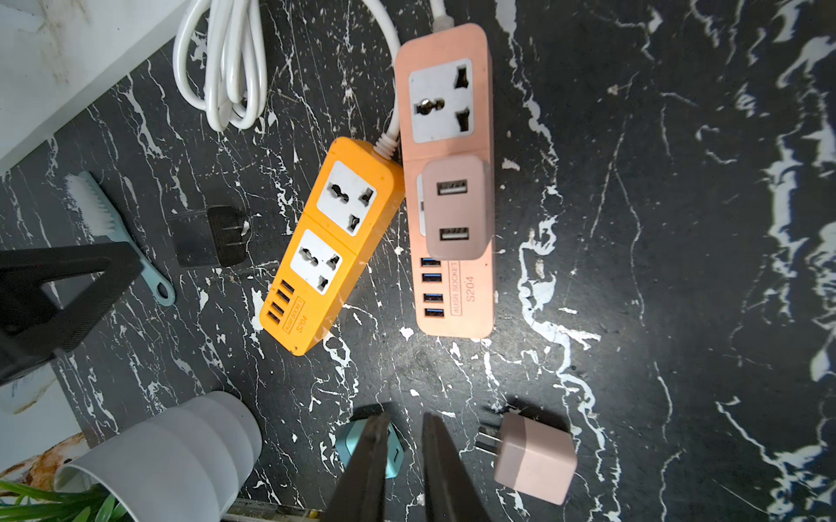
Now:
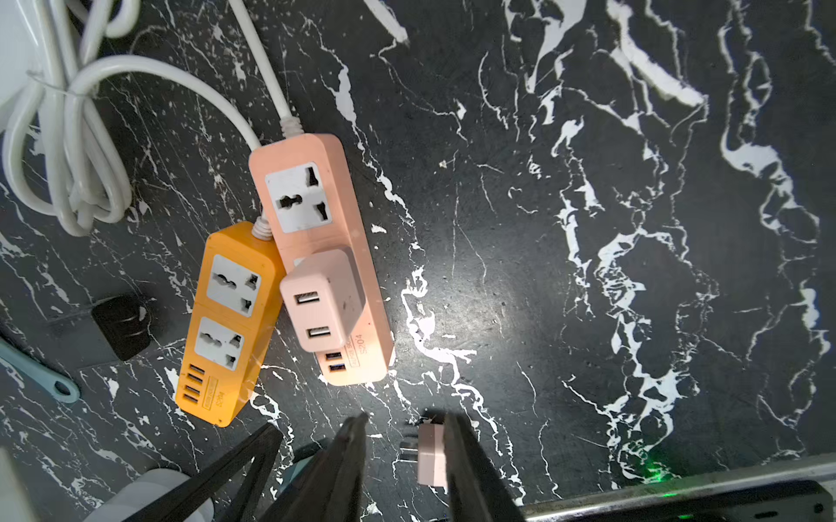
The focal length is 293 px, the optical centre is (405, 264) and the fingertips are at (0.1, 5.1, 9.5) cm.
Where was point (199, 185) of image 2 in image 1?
[329, 98]
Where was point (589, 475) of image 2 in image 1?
out of view
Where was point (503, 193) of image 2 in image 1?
[689, 133]
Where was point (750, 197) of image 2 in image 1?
out of view
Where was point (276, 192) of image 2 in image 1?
[417, 93]
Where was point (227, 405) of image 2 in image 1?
[307, 332]
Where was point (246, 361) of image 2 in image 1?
[338, 287]
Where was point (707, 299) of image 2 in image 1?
out of view
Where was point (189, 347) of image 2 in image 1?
[285, 262]
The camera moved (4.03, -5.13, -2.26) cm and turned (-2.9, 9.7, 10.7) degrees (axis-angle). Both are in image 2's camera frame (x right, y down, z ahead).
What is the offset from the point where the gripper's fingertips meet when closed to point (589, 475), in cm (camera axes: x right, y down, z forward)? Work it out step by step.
Same point in image 1: out of view, so can't triangulate
Depth ≈ 25.5 cm
Right of the camera ≈ 16.1 cm
Down from the camera ≈ 17.2 cm
From the fingertips = (right, down, depth) - fingertips = (16.1, 17.2, 25.5) - (0.1, 5.1, 9.5) = (16.0, 12.1, 16.0) cm
Is that point where the fingertips would close? no
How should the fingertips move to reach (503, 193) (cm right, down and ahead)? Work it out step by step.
Same point in image 1: (689, 133)
Lens distortion: small
With the camera's turn undone = (689, 133) rotated by (2.9, -9.7, -10.7) degrees = (586, 91)
Disparity in y = 91 - 193 = -102 px
Pixels from centre = 91 - 264 = -173 px
Depth = (focal length * move down - pixels from centre * move ahead) / disparity = (293 * (-5.13) - (-173) * (-2.26)) / (-102) = (-1503.09 - 390.98) / (-102) = -1894.07 / (-102) = 18.6 cm
Right of the camera ≈ 6.2 cm
Down from the camera ≈ -4.2 cm
From the fingertips = (right, down, depth) - fingertips = (6.2, -4.2, 18.6) - (0.1, 5.1, 9.5) = (6.1, -9.3, 9.1) cm
Is that point where the fingertips would close? no
